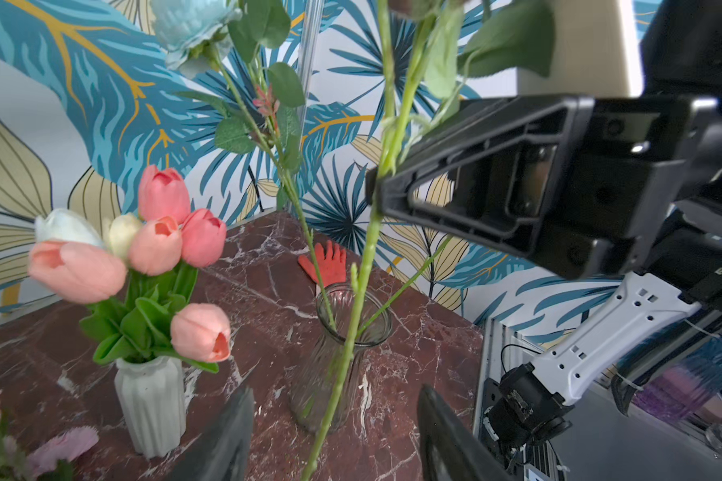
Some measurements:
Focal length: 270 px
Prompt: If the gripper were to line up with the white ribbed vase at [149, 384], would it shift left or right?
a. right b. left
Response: b. left

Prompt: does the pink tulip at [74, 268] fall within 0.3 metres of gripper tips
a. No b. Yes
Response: b. Yes

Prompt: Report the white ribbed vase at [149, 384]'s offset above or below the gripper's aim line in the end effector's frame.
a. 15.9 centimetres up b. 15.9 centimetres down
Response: b. 15.9 centimetres down

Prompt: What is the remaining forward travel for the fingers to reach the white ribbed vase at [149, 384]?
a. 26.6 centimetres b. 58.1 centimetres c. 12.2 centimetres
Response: c. 12.2 centimetres

